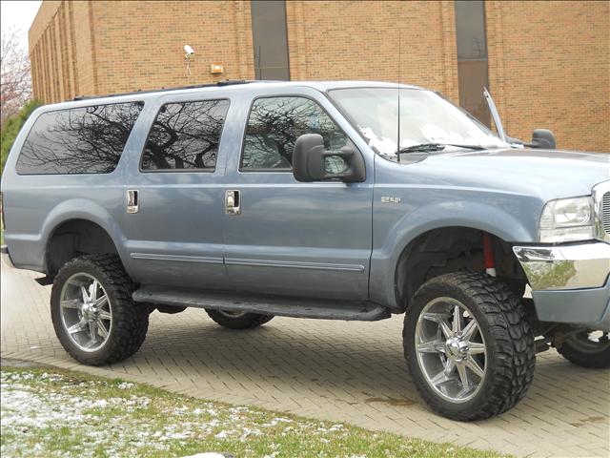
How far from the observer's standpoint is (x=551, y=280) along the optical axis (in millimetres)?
5527

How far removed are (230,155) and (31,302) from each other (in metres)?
6.60

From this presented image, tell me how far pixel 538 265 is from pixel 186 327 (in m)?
5.31

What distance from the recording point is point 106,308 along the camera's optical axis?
8.15 meters

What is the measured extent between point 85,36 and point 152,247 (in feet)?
70.9

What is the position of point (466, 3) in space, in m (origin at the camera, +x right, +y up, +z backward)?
(5.17, 7.22, -30.78)

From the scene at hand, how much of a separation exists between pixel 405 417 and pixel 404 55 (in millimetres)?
24650

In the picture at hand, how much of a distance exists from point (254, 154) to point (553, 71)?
25854 millimetres

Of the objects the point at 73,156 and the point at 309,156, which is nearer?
the point at 309,156

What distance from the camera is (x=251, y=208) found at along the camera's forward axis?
6.96m

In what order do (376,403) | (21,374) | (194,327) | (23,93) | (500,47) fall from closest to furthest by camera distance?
(376,403) < (21,374) < (194,327) < (23,93) < (500,47)

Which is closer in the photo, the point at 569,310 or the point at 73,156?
the point at 569,310

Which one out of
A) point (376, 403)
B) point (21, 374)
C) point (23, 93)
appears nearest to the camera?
point (376, 403)

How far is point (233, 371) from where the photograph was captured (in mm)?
7840

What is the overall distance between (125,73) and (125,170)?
19990mm

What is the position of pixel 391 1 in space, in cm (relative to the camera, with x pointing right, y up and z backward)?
(264, 696, -2944)

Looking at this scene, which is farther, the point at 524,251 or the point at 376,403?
the point at 376,403

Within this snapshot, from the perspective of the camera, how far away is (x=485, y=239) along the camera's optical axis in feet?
20.1

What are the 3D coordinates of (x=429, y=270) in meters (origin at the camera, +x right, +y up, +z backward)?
(0.87, -0.29, -6.69)

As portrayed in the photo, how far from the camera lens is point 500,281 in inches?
239

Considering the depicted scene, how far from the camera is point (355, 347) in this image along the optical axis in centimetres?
855

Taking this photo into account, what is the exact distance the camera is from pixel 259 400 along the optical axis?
22.4ft

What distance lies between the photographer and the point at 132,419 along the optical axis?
627 centimetres
